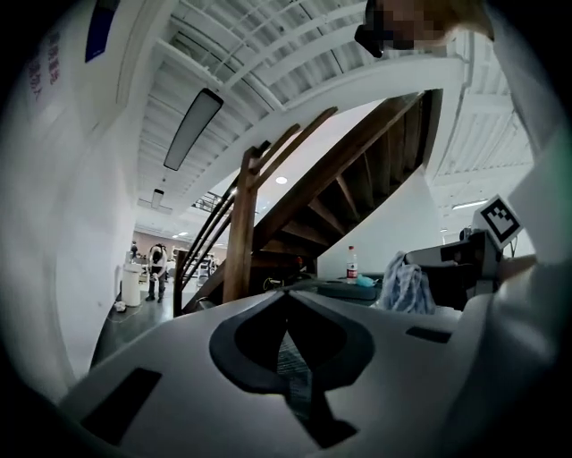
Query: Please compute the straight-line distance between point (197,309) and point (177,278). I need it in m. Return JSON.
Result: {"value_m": 1.31}
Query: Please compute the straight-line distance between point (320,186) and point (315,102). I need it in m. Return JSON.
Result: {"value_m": 0.68}
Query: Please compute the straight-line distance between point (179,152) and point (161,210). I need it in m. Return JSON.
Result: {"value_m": 3.27}
